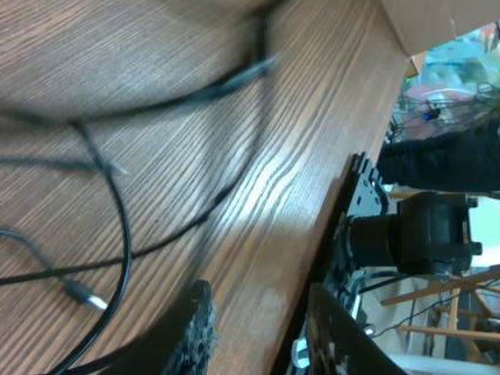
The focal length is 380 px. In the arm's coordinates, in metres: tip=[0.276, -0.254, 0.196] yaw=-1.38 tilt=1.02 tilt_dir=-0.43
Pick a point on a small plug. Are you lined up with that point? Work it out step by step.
Small plug: at (76, 289)
Going straight down, the gripper lands at: (35, 288)
Gap right in the image ≈ 0.025 m
Gap up in the image ≈ 0.000 m
Image right, in the arm's axes = (cos(yaw), sin(yaw)) = (cos(-1.38), sin(-1.38)) = (0.190, -0.982)
Image up, in the arm's axes = (-sin(yaw), cos(yaw)) = (0.982, 0.190)
Move = gap right × image right + gap up × image up = 0.025 × (0.190, -0.982) + 0.000 × (0.982, 0.190) = (0.005, -0.025) m
Target = tip + move = (0.276, -0.254) + (0.005, -0.025) = (0.281, -0.279) m
Distance to move = √(0.005² + (-0.025)²) = 0.025 m
Lined up (within 0.02 m)? 0.025 ≥ 0.02, so no
